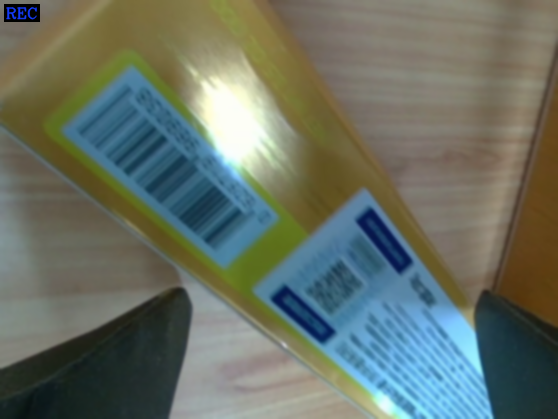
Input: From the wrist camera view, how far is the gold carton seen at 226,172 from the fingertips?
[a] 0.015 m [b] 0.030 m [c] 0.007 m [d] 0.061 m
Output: d
